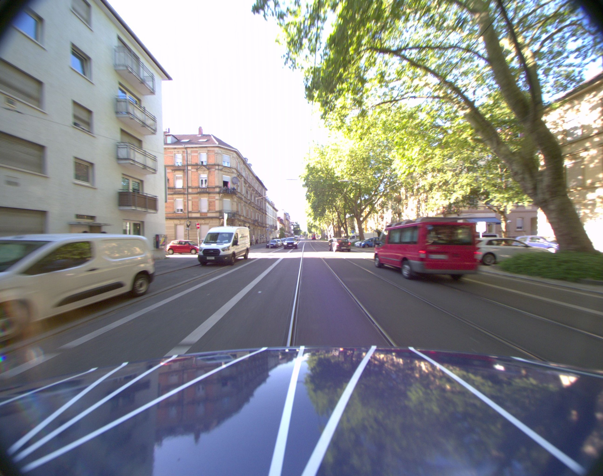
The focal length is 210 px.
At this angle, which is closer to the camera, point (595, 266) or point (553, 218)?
point (595, 266)

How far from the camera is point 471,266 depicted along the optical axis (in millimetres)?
5928

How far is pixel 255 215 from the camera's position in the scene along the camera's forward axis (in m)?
46.4

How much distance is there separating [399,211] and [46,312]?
50.3m

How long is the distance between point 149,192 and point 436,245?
1734cm

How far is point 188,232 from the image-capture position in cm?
3119

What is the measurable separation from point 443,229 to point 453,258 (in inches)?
33.6

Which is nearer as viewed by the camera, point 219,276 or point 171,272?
point 219,276

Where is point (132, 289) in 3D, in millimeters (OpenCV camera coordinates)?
(-4657, 1341, 5786)

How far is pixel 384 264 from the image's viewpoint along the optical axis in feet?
30.6

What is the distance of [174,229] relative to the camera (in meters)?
32.0

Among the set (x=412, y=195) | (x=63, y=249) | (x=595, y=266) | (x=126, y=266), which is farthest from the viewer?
(x=412, y=195)

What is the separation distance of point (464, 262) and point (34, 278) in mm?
9607

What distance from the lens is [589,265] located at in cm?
680

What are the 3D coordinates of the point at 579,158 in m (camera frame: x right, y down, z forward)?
(21.29, -6.26, 16.27)

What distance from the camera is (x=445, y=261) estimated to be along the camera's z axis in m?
5.99

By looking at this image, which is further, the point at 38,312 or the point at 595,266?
the point at 595,266

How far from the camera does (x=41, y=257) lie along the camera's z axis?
3.89 meters

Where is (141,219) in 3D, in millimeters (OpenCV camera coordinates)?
(-10741, -1421, 14096)

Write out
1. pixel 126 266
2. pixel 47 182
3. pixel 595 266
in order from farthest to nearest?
1. pixel 47 182
2. pixel 595 266
3. pixel 126 266

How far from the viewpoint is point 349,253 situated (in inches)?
802

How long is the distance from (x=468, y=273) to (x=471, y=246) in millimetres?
866

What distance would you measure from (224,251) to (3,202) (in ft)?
26.7
